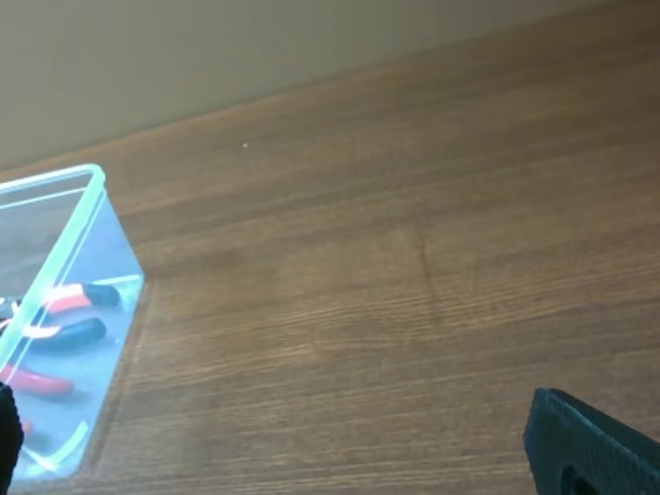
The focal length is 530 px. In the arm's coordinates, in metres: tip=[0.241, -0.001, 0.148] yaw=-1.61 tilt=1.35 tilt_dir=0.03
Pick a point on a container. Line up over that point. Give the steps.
Container: pixel (16, 238)
Going straight down, the gripper lands: below the image
Gap right in the image ≈ -0.236 m
Gap up in the image ≈ 0.250 m
Image right, in the arm's axes = (cos(yaw), sin(yaw)) = (cos(-1.61), sin(-1.61)) = (-0.039, -0.999)
Image up, in the arm's axes = (-sin(yaw), cos(yaw)) = (0.999, -0.039)
Move = gap right * image right + gap up * image up = -0.236 * (-0.039, -0.999) + 0.250 * (0.999, -0.039) = (0.259, 0.226) m
New position = tip + move = (0.241, -0.001) + (0.259, 0.226) = (0.500, 0.225) m
Distance to move = sqrt(0.259^2 + 0.226^2) = 0.344 m
Already lined up (within 0.02 m)? 0.344 >= 0.02, so no
